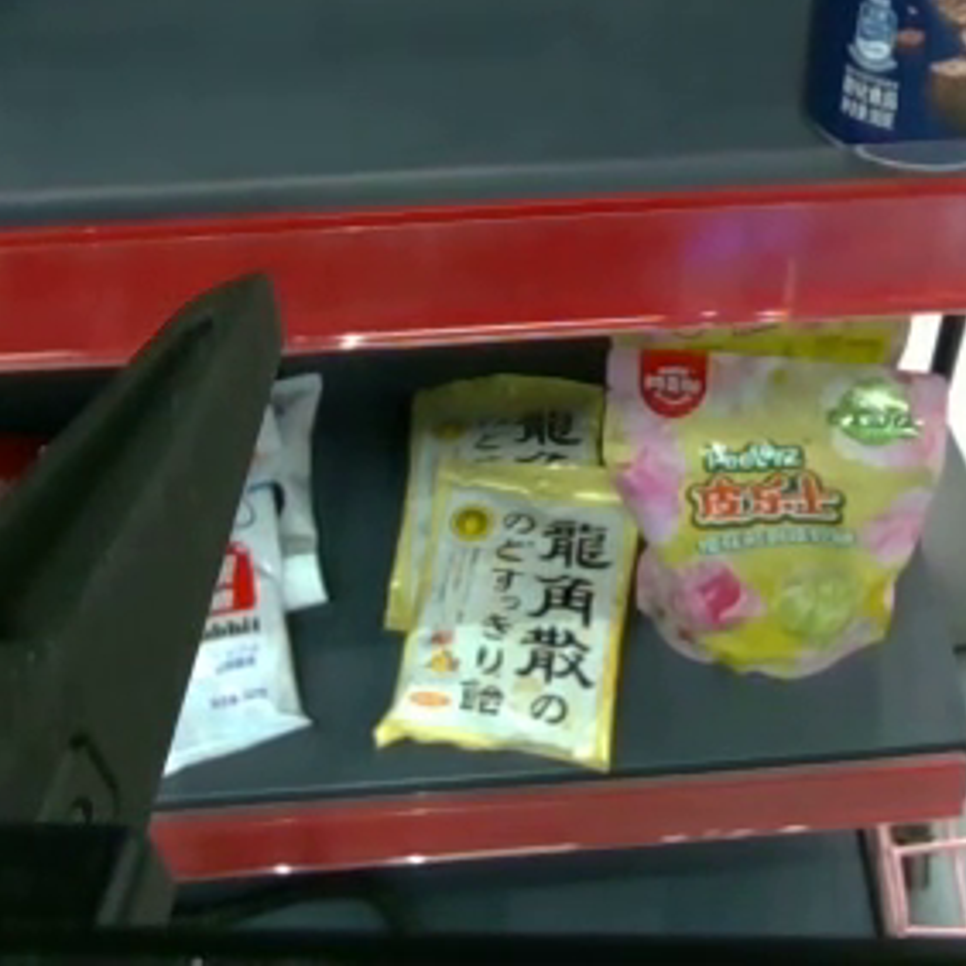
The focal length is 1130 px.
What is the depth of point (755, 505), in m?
0.583
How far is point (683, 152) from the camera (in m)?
0.312
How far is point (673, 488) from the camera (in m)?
0.583
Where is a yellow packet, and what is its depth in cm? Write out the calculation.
Pixel: (505, 573)
Edge pixels: (493, 748), (529, 466)
Apparent span = sqrt((529 - 493)^2 + (748 - 466)^2) = 284 px
Physical span: about 17.6 cm
Depth = focal length * physical span / apparent span = 1130 * 17.6 / 284 = 70.0 cm
